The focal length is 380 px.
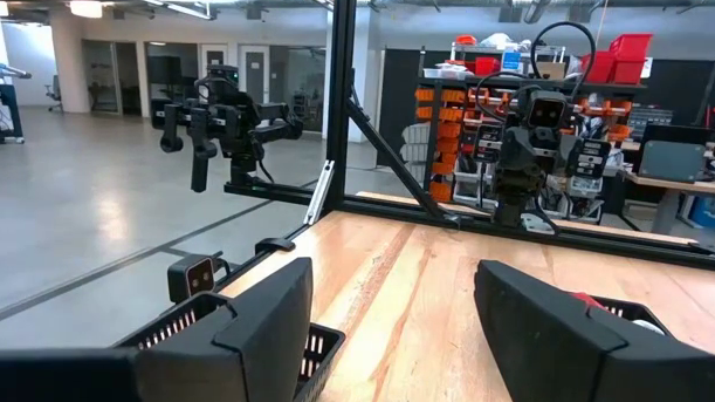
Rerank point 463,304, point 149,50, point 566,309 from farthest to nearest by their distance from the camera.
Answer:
point 149,50 → point 463,304 → point 566,309

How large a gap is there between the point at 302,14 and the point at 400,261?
15.962 ft

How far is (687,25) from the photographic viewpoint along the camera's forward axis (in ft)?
12.45

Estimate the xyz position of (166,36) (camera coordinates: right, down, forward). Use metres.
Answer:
(-2.430, -2.087, 4.817)

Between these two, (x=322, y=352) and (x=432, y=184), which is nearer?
(x=322, y=352)

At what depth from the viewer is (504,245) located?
68.7 cm

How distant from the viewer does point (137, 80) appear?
492.3cm

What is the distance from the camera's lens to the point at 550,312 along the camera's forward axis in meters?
0.07

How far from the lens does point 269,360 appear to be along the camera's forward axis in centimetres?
7.0

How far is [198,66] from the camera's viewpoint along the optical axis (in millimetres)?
4889

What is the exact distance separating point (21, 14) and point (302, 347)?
21.339ft

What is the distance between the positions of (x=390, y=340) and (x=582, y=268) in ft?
1.30

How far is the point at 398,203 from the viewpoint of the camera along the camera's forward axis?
82.3 centimetres

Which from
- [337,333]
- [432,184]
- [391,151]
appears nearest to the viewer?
[337,333]

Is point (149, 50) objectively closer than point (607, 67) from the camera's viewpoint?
No

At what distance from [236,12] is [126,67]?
1.61m

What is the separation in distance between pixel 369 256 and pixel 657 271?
1.566 feet

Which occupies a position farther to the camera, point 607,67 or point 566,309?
point 607,67

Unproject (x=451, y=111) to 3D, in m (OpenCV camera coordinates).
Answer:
(0.660, -0.627, 2.695)

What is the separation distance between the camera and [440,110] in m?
2.71

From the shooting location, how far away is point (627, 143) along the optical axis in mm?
2025

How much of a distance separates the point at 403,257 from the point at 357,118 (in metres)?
0.30

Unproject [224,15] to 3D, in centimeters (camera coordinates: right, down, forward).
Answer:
(-167.1, -231.6, 475.4)
